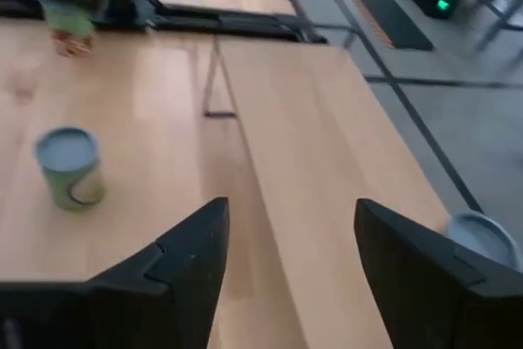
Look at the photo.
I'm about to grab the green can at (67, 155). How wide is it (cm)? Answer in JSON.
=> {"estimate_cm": 5.8}
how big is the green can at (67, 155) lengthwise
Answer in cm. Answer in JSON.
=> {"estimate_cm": 10.0}
